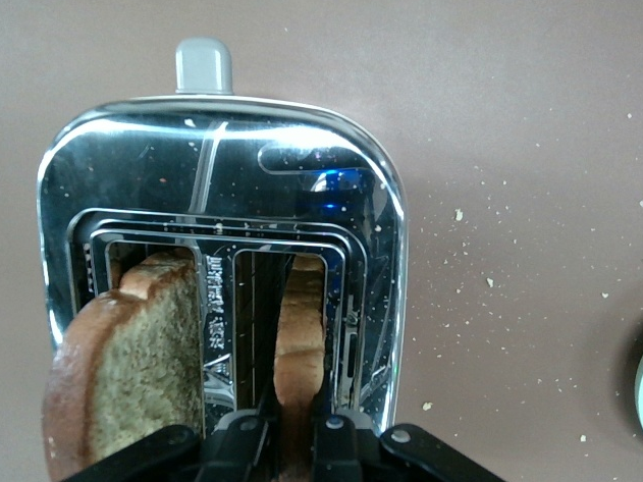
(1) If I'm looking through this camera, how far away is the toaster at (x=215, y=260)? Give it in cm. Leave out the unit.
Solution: 15.4
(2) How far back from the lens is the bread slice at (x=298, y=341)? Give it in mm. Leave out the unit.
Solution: 143
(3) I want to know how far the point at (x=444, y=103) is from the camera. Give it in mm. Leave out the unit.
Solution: 302
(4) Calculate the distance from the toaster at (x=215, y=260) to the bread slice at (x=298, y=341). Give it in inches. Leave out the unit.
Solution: 1.8
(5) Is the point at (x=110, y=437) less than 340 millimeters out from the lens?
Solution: yes
